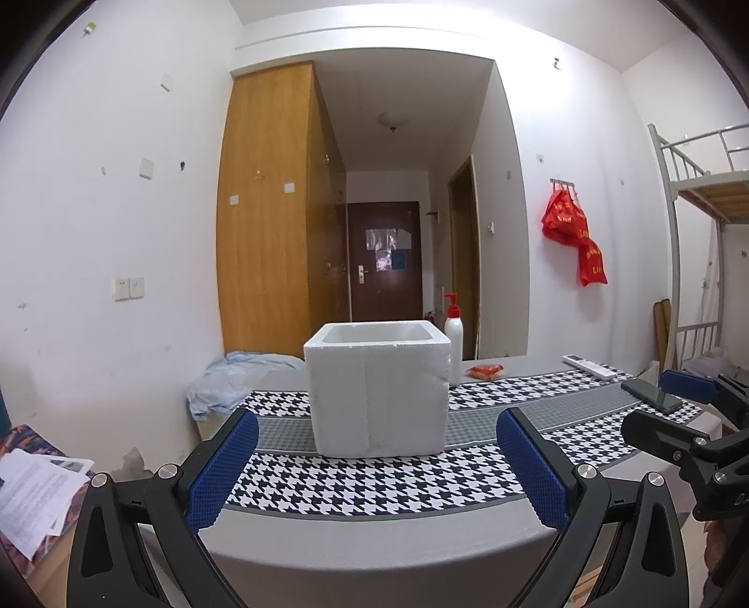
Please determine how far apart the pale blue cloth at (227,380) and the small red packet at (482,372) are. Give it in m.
roughly 1.231 m

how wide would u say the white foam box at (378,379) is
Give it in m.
Probably around 0.174 m.

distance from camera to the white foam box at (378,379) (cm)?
Close to 34.6 cm.

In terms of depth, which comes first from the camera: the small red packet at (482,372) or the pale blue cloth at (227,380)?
It's the small red packet.

